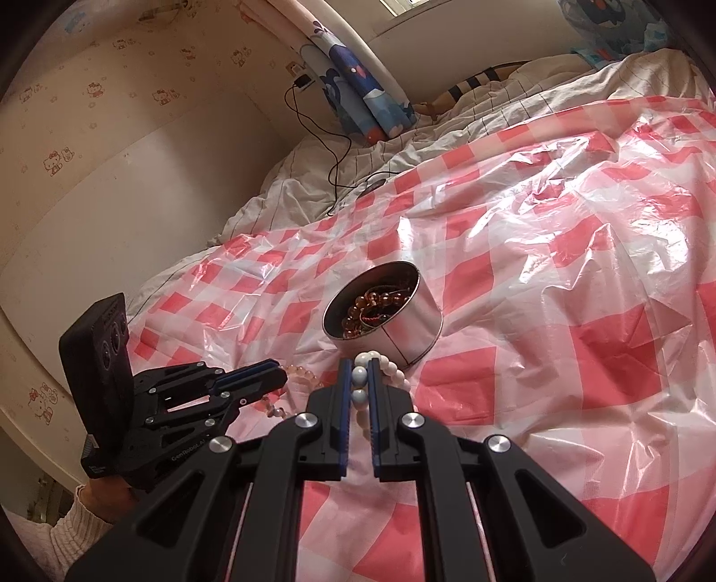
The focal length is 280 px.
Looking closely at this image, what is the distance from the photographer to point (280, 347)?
0.340 metres

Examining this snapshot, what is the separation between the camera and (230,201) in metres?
0.902

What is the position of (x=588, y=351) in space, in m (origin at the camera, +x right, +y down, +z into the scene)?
(0.134, 0.030, 0.118)

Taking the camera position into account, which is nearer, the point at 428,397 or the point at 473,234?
the point at 428,397

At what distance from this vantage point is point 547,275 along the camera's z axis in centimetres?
16.7

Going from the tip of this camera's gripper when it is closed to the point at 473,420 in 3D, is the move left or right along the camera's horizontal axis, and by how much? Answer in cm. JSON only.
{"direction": "right", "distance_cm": 6.7}

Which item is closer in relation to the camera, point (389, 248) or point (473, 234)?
point (473, 234)

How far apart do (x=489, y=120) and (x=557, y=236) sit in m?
0.473

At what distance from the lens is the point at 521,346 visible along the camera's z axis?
0.150 m

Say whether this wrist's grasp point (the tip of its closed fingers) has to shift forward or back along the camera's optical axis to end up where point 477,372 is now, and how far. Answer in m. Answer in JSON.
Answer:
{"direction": "forward", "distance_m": 0.032}

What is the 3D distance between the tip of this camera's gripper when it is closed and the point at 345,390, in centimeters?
2.9

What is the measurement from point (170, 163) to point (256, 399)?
0.983 meters

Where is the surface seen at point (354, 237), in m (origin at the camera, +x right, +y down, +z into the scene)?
(-0.008, -0.106, 0.456)

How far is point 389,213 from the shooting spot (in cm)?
43.5

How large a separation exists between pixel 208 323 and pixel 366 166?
0.611 m

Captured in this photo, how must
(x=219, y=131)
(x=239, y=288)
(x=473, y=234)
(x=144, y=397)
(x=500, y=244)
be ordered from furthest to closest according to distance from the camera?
(x=219, y=131), (x=239, y=288), (x=473, y=234), (x=500, y=244), (x=144, y=397)

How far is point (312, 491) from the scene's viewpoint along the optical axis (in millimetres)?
175

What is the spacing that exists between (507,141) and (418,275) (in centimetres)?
33.2

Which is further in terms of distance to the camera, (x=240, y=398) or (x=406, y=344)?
(x=406, y=344)

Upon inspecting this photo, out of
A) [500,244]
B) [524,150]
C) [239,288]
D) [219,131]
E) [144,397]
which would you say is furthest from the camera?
[219,131]

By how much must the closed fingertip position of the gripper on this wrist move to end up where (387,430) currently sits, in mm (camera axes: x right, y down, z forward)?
(8, 4, -50)

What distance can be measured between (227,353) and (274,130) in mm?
1129

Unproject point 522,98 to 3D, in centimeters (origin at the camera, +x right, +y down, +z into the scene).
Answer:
(41.5, -51.6, 46.8)

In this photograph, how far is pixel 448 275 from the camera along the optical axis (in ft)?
0.873

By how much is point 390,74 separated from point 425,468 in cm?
101.6

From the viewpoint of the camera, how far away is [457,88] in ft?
2.202

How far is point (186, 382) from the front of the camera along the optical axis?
18.0cm
